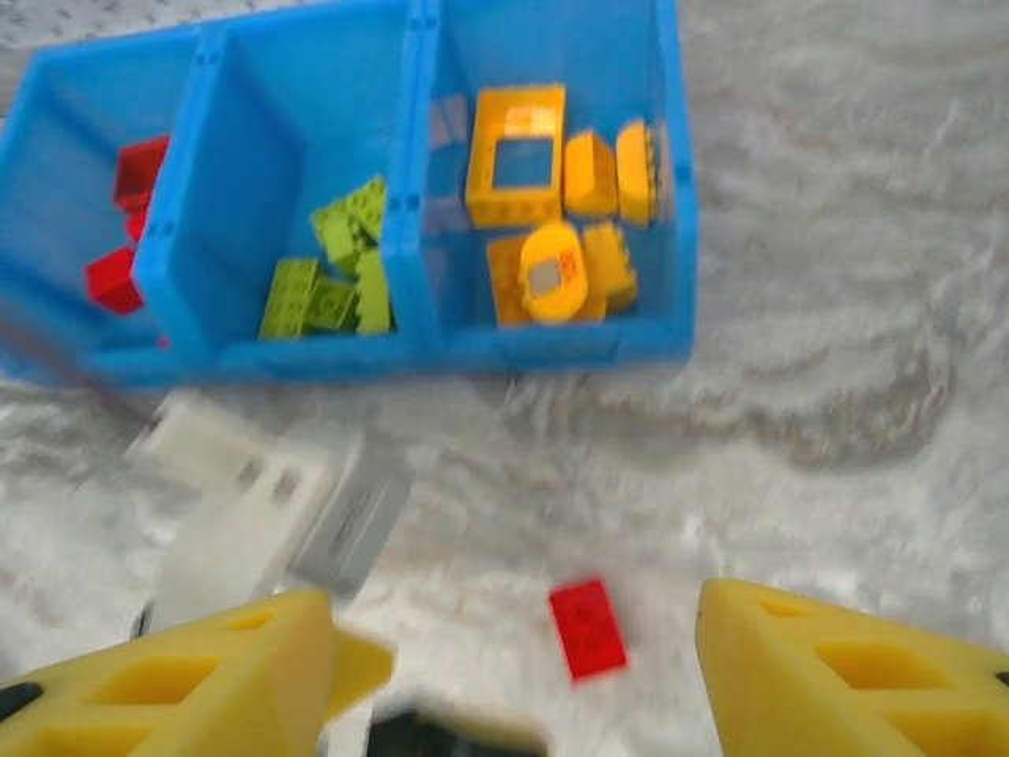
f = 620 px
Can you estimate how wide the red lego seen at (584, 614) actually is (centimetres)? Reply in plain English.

The red lego seen at (584, 614): about 3.1 cm.

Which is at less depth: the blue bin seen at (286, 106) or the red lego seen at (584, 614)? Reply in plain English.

Pretty sure it's the red lego.

